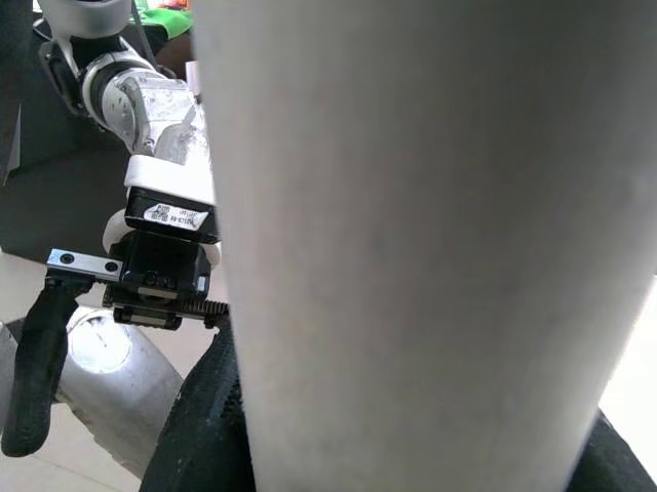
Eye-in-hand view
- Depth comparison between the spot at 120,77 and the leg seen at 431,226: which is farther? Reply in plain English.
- the spot at 120,77
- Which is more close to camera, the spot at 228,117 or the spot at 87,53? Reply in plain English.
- Going with the spot at 228,117.
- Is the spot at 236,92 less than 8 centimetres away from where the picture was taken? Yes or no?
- Yes.
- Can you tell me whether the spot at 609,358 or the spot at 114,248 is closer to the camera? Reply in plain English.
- The spot at 609,358 is in front.
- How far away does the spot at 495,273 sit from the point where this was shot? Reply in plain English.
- 4.7 centimetres.
